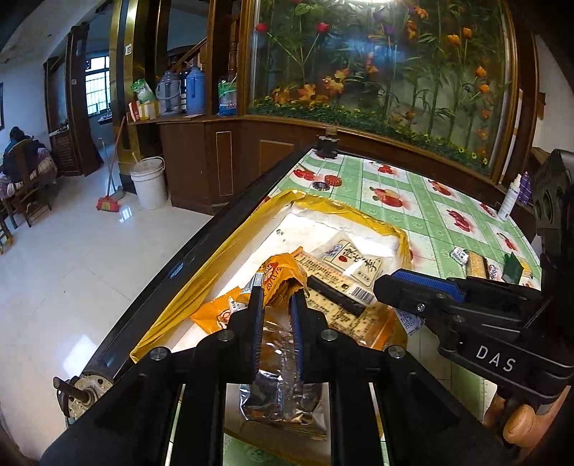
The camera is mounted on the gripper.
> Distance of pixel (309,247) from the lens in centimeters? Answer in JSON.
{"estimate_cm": 28.6}
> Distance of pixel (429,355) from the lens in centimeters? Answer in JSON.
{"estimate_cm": 16.3}
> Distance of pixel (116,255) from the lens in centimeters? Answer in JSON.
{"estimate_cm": 123.6}
